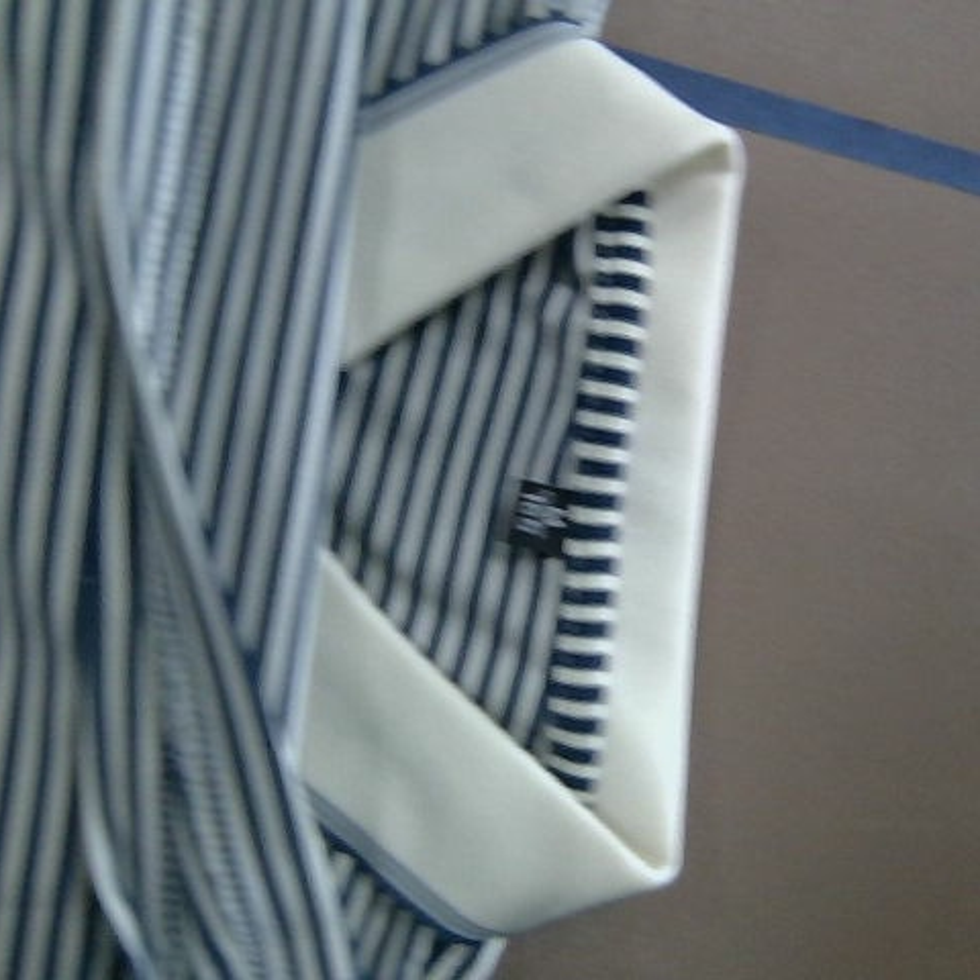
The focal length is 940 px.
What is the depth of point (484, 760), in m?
0.192
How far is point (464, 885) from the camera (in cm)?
19.2
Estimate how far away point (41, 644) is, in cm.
17.5
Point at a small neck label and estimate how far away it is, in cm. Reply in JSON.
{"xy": [540, 519], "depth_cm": 19.6}
